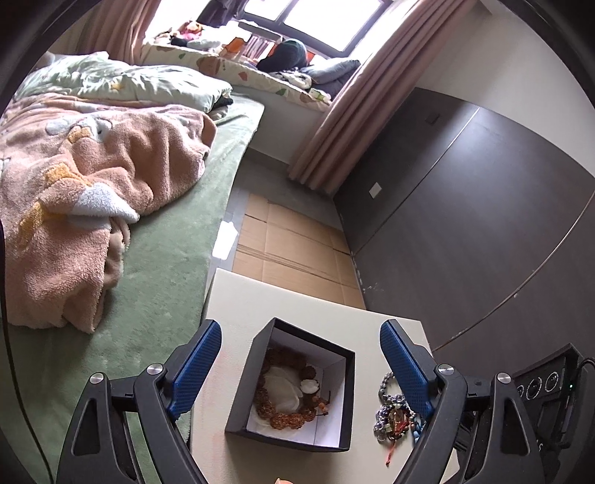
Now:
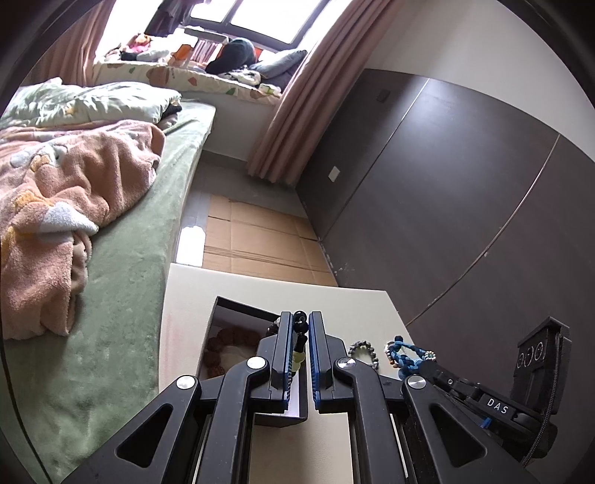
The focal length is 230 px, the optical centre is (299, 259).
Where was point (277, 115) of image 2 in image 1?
[325, 122]
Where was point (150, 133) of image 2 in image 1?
[201, 123]
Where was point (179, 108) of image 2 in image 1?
[230, 101]
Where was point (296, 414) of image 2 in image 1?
[336, 444]
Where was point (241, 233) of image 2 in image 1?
[276, 237]
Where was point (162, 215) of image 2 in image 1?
[209, 212]
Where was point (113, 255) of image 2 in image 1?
[154, 249]
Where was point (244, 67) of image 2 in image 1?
[296, 69]
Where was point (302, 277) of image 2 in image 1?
[331, 290]
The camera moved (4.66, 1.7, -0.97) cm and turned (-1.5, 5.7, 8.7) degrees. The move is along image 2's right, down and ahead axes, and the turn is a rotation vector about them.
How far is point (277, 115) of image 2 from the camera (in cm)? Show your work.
In image 1: (325, 122)
Lens distortion: too large to triangulate
Depth ~ 125.6 cm
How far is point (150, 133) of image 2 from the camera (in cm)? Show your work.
In image 1: (201, 123)
Lens distortion: too large to triangulate
Depth ~ 40.4 cm
